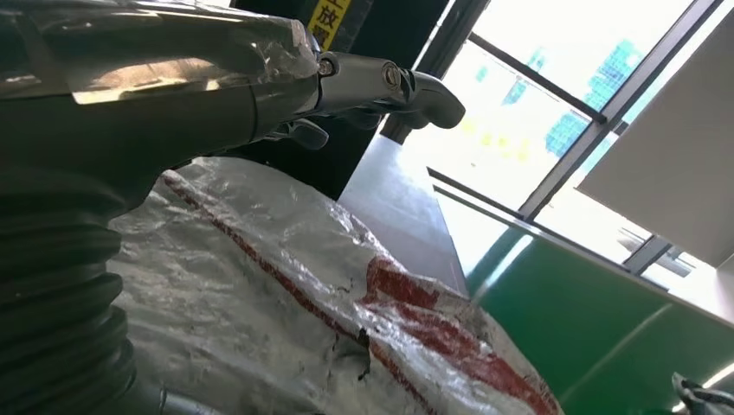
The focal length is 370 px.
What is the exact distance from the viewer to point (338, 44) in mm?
301

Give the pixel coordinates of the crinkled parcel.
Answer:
[302,302]

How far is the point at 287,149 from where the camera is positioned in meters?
0.350
